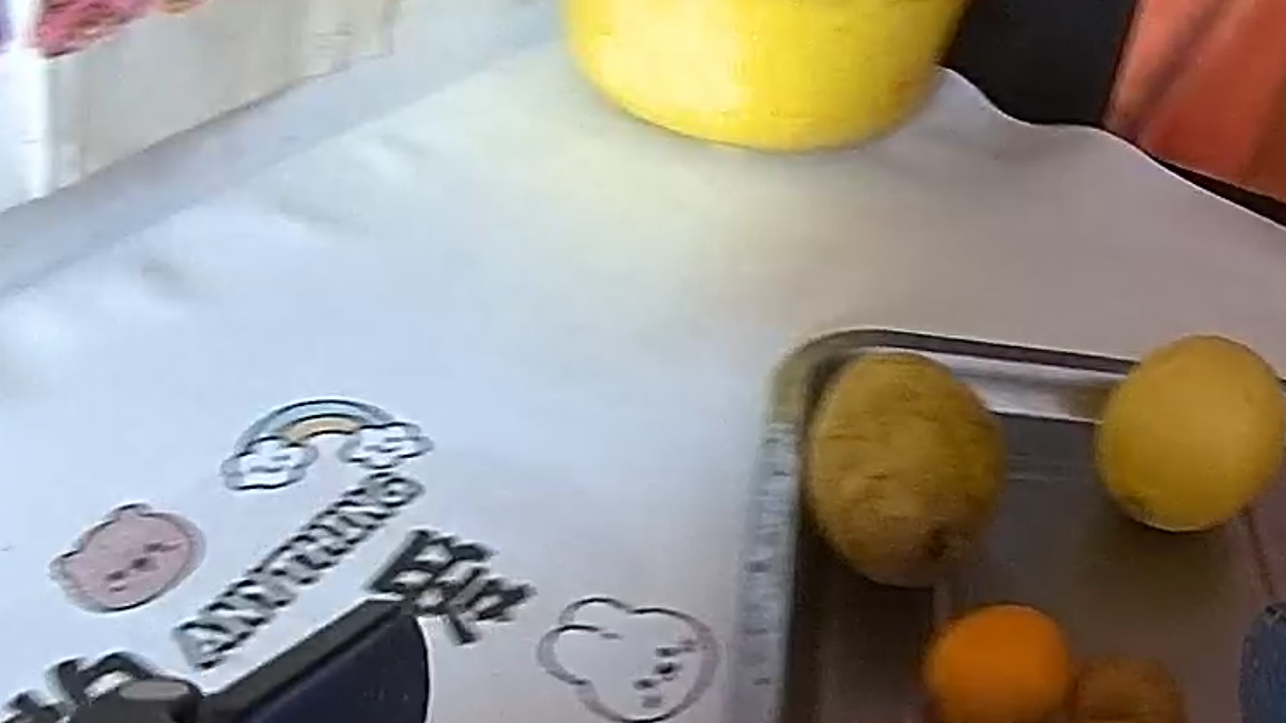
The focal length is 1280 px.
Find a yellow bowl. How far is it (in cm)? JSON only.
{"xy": [768, 30], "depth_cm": 48.6}
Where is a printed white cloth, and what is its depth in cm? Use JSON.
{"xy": [302, 420], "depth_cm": 34.5}
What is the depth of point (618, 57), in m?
0.517
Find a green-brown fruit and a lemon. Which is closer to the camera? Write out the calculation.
Green-brown fruit: pixel (902, 465), depth ≈ 31.4 cm
Lemon: pixel (1188, 434), depth ≈ 34.9 cm
Depths: 31.4 < 34.9
Answer: green-brown fruit
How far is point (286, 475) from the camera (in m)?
0.324
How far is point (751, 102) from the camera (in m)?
0.516
